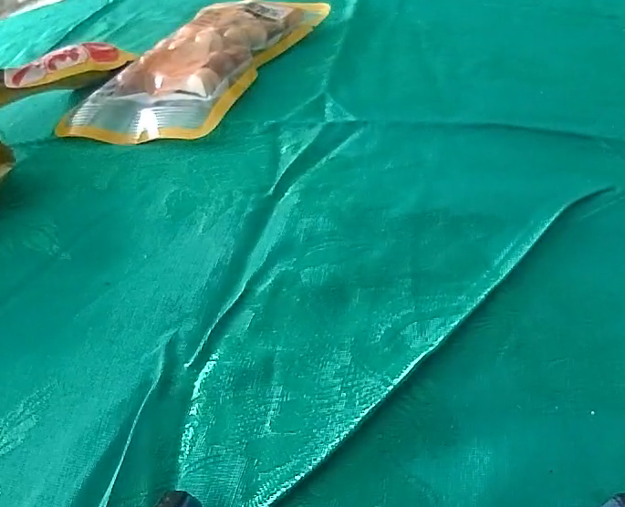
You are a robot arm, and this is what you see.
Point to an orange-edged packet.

(192, 76)

